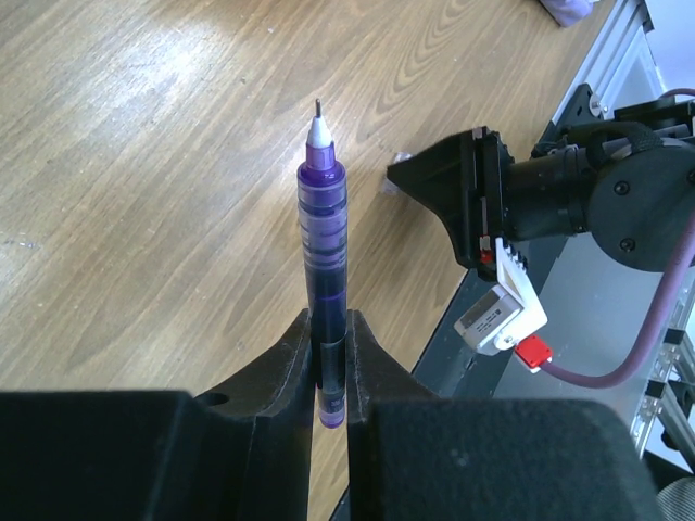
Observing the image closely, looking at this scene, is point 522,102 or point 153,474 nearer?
point 153,474

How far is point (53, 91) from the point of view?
0.239m

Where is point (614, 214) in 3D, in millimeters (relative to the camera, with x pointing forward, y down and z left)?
(204, -25, -127)

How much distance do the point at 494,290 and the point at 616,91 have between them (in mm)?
525

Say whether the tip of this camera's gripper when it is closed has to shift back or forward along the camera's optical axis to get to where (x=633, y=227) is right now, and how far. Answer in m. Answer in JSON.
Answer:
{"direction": "forward", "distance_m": 0.049}

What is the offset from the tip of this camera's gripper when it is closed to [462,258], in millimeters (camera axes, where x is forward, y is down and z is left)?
(142, -23, -83)

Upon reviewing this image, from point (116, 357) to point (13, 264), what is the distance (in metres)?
0.078

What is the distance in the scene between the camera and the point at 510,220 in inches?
11.47

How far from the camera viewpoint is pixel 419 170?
1.115ft

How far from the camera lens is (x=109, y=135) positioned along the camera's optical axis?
0.256 meters

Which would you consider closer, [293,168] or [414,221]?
[293,168]

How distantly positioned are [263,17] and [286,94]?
0.055 meters

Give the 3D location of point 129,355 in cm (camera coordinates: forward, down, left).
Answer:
(27.0, 5.7, 14.1)

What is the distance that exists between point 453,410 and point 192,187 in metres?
0.285

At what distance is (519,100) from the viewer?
486mm

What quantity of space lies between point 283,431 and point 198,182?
9.78 inches

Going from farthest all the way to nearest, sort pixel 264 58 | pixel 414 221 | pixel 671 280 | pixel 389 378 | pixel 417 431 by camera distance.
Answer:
pixel 414 221 → pixel 264 58 → pixel 671 280 → pixel 389 378 → pixel 417 431

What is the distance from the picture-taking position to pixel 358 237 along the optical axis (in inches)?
14.46

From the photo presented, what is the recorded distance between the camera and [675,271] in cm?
19.3

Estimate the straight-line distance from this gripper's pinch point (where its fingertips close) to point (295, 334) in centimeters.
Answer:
3.3

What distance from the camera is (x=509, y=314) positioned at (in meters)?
0.267

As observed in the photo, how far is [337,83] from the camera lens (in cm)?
34.6

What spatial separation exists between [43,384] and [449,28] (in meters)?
0.443

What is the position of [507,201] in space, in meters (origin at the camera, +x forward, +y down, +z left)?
(0.288, -0.044, -0.107)

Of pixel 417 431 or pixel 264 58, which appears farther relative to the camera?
pixel 264 58

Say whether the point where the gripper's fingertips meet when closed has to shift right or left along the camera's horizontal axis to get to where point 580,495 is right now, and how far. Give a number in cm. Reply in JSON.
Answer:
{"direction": "right", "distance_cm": 2.2}

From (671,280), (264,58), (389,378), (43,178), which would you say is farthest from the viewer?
(264,58)
